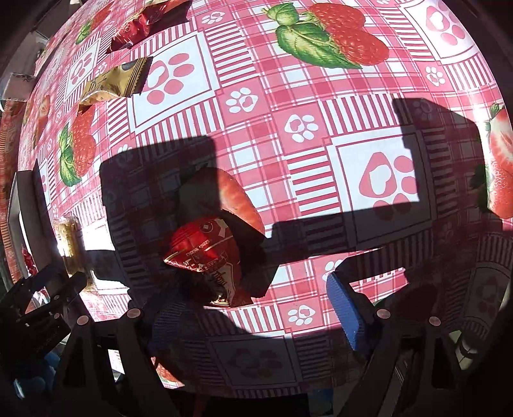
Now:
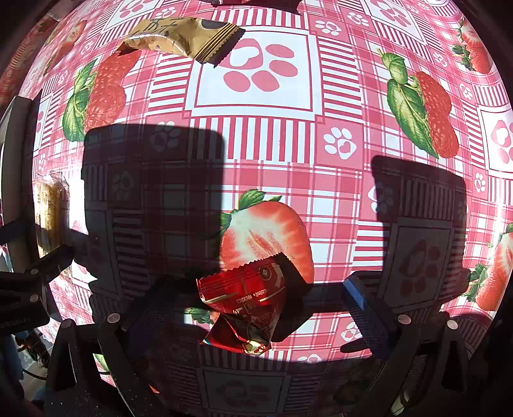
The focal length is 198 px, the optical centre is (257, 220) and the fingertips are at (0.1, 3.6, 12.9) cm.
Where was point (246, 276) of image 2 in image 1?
[189, 233]
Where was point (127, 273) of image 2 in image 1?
[129, 266]
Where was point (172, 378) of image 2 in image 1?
[190, 357]
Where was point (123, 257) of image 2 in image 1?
[123, 254]
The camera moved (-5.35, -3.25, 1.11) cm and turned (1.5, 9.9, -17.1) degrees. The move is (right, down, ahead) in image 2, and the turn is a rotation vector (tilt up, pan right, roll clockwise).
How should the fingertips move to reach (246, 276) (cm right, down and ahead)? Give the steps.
Match in image 1: (189, 233)
Lens distortion: small
Corrected for the turn = (189, 233) rotated by (-1.5, -9.9, 17.1) degrees = (147, 212)
Parallax in x = 147 - 246 = -99 px
Pixels from centre = 147 - 257 = -110 px
Depth = (focal length · move right - pixels from centre · move ahead) / parallax = (198 · (-5.35) - (-110) · 1.11) / (-99) = (-1059.3 - (-122.1)) / (-99) = -937.2 / (-99) = 9.5 cm
Right of the camera = (x - centre x) · depth / focal length = (246 - 257) · 9.5 / 198 = -0.5 cm
Down from the camera = (y - centre y) · depth / focal length = (276 - 220) · 9.5 / 198 = 2.7 cm
From the fingertips = (right, down, depth) - fingertips = (-0.5, 2.7, 9.5) - (0.1, 3.6, 12.9) = (-0.6, -0.9, -3.4) cm
If I closed now, would that point be between the fingertips? maybe
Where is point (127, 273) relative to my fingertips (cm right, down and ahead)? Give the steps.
Match in image 1: (129, 266)
Lens distortion: too large to triangulate
Depth by eye ≈ 11.2 cm
Right of the camera ≈ -9.0 cm
Down from the camera ≈ 3.6 cm
From the fingertips = (right, down, depth) - fingertips = (-9.0, 3.6, 11.2) - (0.1, 3.6, 12.9) = (-9.1, 0.0, -1.7) cm
If I closed now, would that point be between the fingertips? no
